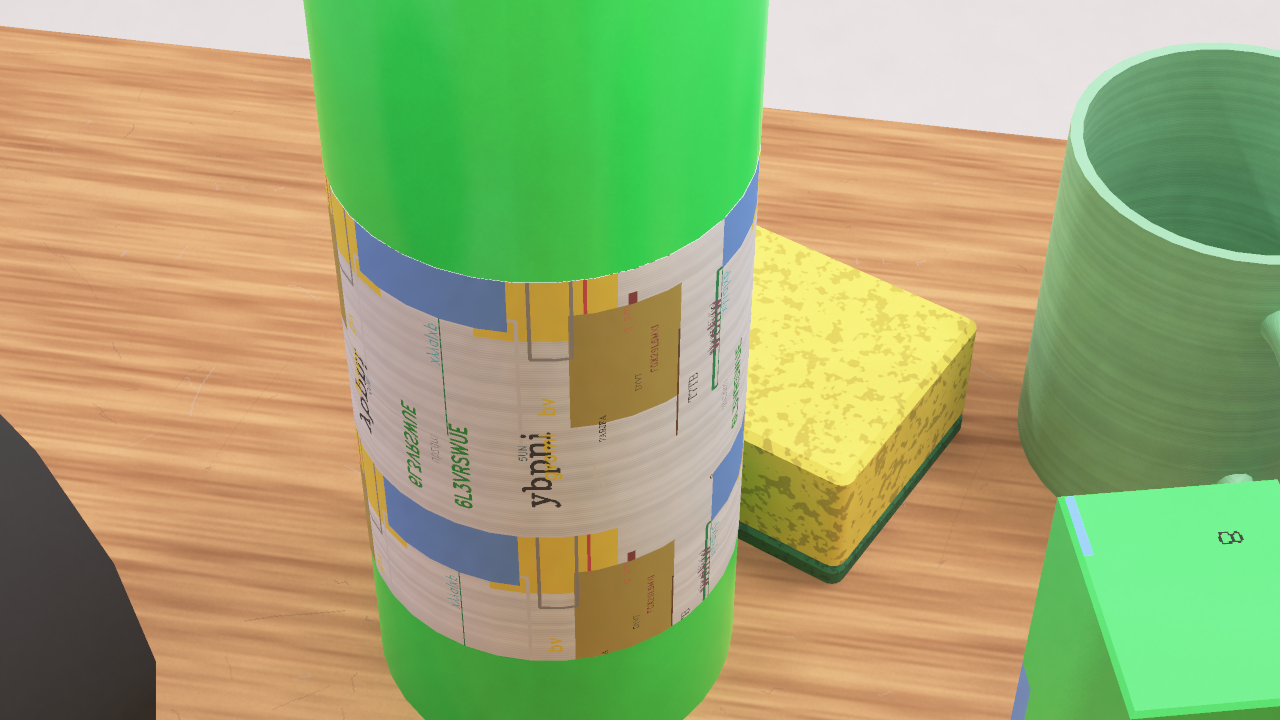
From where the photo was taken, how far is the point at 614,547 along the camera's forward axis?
467mm

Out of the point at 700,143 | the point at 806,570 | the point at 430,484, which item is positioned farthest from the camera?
the point at 806,570

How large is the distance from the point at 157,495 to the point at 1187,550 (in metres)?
0.321

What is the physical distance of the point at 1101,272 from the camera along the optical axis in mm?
524

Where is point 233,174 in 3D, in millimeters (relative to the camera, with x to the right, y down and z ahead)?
(-124, -57, 671)

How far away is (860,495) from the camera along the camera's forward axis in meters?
0.541

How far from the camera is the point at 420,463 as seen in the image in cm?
45.6

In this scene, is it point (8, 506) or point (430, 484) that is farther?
point (430, 484)

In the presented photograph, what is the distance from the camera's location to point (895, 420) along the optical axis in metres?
0.545

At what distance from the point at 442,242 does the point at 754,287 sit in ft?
0.600

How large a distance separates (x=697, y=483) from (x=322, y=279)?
0.204 meters

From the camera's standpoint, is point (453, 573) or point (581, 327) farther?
point (453, 573)

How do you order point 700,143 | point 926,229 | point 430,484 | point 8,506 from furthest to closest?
point 926,229, point 430,484, point 700,143, point 8,506

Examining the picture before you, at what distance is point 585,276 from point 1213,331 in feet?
0.583

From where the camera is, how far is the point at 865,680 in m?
0.537

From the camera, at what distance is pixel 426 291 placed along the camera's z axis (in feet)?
1.372

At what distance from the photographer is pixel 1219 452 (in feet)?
1.773

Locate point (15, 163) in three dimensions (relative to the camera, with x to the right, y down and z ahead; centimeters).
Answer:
(-19.2, -6.0, 67.4)

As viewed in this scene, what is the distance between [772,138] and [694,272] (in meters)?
0.268

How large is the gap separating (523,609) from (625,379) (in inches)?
2.83

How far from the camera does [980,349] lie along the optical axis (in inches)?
24.37

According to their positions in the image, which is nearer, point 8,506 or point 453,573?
point 8,506

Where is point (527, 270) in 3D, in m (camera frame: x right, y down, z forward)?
(-0.021, -0.017, 0.407)
